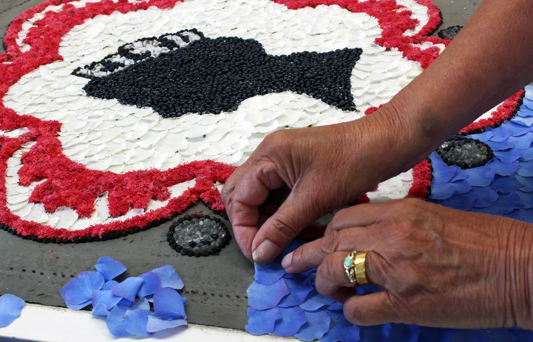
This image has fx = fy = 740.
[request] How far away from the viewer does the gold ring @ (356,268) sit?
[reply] 43.0 centimetres
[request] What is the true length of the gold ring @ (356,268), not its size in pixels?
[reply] 2.0 centimetres
